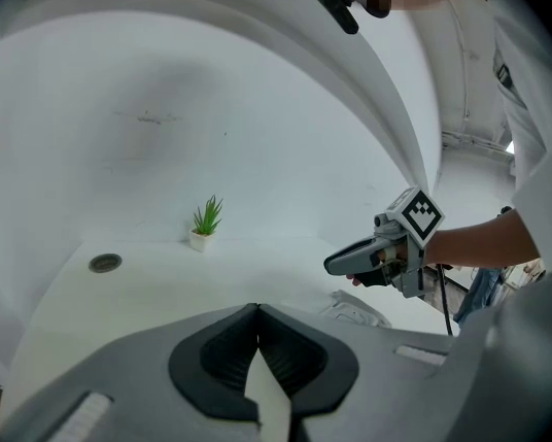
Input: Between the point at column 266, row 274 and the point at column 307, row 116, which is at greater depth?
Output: point at column 307, row 116
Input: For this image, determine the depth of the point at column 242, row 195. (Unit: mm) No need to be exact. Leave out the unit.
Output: 426
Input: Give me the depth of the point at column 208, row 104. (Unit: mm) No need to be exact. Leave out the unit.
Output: 296
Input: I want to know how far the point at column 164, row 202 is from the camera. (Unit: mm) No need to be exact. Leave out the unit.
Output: 310
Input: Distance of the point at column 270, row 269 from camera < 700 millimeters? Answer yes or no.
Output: yes
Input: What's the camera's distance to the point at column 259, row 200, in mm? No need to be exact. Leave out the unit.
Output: 463
